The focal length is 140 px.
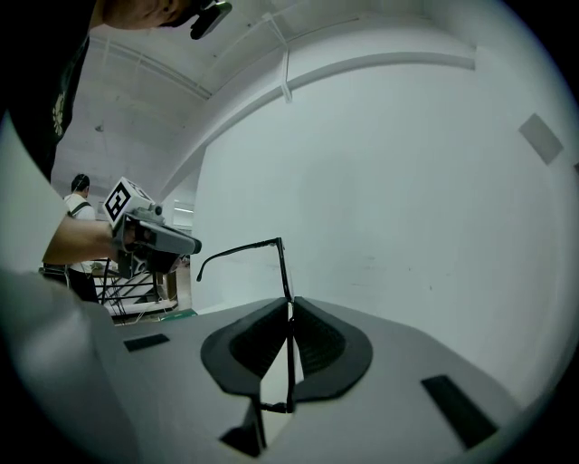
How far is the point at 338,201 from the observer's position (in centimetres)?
47.8

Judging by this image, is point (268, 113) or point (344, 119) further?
point (268, 113)

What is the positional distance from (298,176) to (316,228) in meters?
0.249

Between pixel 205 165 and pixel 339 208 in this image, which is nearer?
pixel 339 208

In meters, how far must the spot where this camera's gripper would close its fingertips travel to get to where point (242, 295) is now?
0.698

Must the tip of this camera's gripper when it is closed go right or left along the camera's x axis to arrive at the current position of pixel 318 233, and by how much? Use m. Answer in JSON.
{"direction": "right", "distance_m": 0.115}

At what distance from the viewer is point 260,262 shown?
0.636 meters

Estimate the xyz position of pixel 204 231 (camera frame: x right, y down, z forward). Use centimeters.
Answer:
(-66.6, 0.8, 96.8)

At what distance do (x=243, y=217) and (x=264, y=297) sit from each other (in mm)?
430

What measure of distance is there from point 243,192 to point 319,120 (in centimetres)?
55.8

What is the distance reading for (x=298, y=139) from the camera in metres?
0.604

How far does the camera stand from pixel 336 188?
19.20 inches

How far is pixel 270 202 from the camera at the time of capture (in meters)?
0.641

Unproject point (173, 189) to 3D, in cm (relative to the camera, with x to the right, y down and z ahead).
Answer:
(-258.6, -90.1, 241.4)

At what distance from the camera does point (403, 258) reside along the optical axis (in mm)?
349

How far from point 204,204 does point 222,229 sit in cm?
40.8

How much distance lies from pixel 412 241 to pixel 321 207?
13.09 inches

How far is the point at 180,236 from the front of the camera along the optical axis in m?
0.176

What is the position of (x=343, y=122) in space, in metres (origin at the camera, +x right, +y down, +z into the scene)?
(0.236, -0.478, 0.491)

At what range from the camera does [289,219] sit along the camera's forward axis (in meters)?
0.577

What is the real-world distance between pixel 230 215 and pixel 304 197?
0.500 meters

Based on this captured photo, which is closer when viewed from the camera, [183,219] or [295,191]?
[295,191]

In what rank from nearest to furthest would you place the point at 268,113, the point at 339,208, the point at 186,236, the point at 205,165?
the point at 186,236 → the point at 339,208 → the point at 268,113 → the point at 205,165

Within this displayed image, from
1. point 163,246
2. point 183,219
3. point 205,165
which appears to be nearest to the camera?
point 163,246

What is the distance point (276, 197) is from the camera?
0.628m

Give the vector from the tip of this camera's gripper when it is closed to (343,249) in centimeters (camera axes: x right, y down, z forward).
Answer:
(19.1, 1.3, 34.4)

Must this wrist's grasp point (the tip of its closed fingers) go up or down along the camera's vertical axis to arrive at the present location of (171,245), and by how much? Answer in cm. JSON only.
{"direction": "up", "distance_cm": 3.1}
